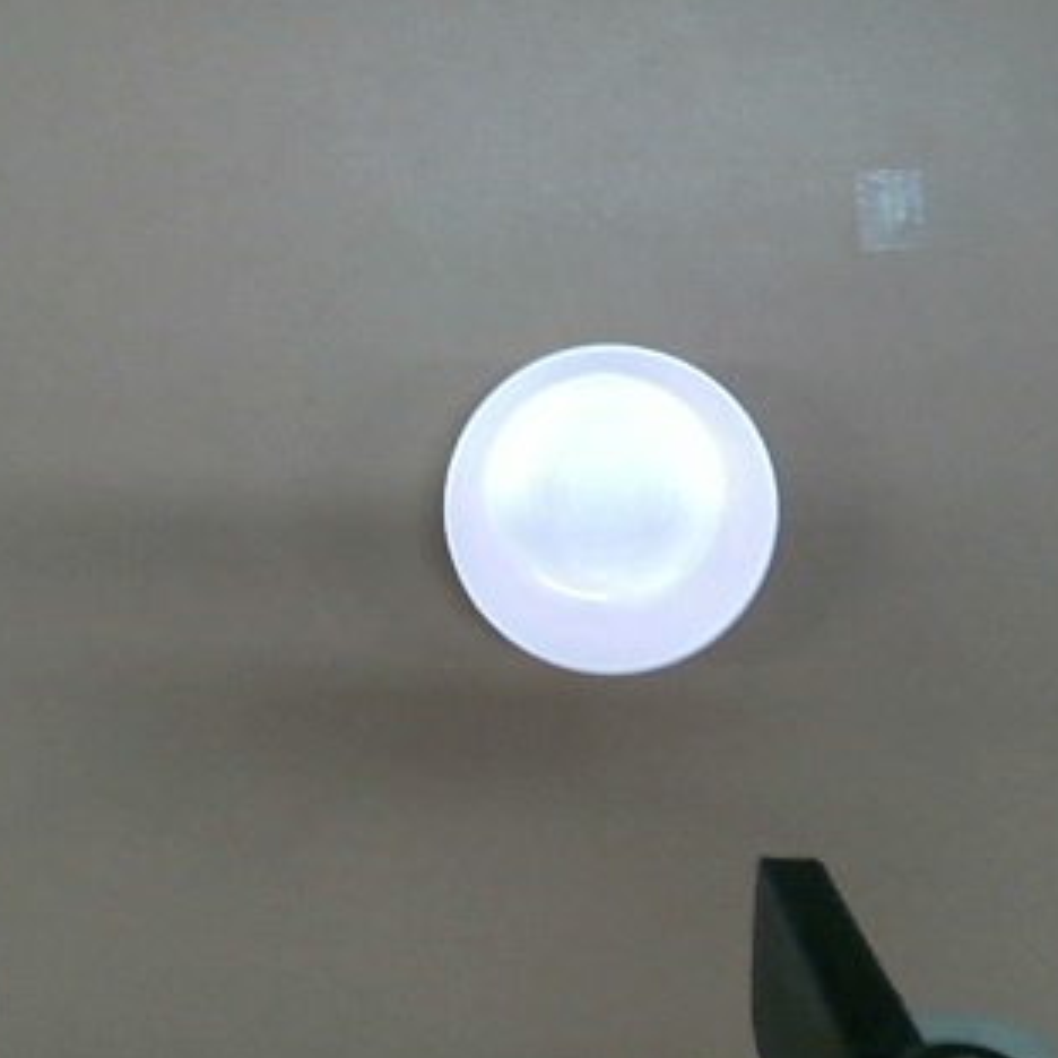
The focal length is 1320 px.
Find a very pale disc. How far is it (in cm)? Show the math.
Position in the image: (615, 506)
Opposite edges: (445, 510), (778, 510)
Apparent span = 778 - 445 = 333 px
Physical span ≈ 12.2 cm
Depth = focal length × physical span / apparent span = 1320 × 12.2 / 333 = 48.4 cm
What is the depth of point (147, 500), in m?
0.524
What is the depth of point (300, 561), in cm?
52.3
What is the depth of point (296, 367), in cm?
51.9
